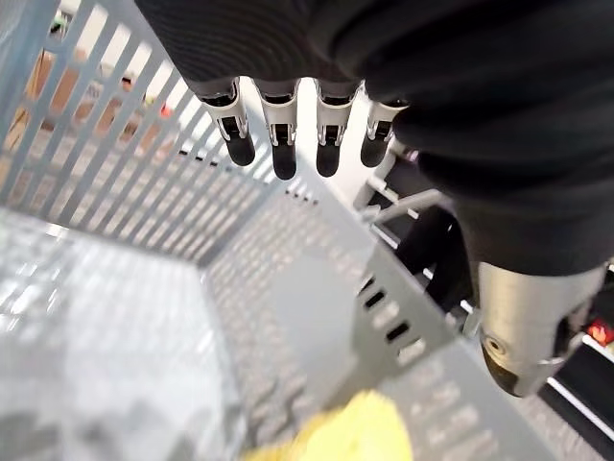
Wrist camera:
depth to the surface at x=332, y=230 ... 273 mm.
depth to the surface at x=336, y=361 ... 231 mm.
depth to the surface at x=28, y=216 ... 257 mm.
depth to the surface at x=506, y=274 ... 116 mm.
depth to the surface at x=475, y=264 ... 126 mm.
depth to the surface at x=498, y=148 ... 67 mm.
